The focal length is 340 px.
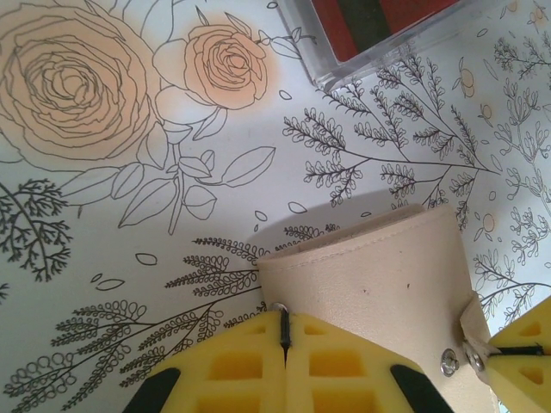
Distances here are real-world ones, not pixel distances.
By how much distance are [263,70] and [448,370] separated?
0.383 ft

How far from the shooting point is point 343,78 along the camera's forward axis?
0.120 meters

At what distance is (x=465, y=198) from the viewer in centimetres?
15.2

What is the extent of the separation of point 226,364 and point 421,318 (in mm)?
67

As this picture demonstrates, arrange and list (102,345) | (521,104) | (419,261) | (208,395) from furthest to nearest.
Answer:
(521,104)
(419,261)
(102,345)
(208,395)

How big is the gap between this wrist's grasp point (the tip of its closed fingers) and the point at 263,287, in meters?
0.014

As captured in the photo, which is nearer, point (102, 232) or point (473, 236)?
point (102, 232)

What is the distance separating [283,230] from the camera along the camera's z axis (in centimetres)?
10.6

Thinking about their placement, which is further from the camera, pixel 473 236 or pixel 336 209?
pixel 473 236

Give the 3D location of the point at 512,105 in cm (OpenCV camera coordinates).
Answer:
(12.4, -5.4, 17.6)

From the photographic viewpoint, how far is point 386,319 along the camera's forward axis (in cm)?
10.2

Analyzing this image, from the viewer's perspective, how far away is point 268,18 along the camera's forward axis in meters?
0.108

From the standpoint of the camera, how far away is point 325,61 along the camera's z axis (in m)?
0.112

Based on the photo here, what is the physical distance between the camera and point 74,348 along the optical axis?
0.078 m

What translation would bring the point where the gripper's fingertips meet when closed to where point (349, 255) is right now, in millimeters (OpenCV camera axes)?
(19, -20, 4)

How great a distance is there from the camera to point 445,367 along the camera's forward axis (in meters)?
0.112

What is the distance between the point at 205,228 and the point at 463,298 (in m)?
0.094

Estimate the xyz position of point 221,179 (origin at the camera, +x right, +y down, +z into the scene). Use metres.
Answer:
(-0.016, -0.008, 0.098)

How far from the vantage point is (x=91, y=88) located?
0.272 ft

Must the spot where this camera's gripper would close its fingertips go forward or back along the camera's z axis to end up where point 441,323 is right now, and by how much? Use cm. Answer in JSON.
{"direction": "forward", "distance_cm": 1.8}

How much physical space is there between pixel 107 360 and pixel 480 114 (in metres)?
0.181

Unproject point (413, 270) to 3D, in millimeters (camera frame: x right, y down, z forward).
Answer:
(43, 20, 107)

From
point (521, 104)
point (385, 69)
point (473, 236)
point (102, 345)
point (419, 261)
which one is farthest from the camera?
point (521, 104)

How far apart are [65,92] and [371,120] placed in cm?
9.9

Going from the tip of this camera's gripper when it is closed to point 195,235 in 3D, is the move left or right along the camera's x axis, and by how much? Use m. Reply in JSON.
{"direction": "left", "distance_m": 0.025}

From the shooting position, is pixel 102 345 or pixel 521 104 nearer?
pixel 102 345

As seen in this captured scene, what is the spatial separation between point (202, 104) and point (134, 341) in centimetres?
6.6
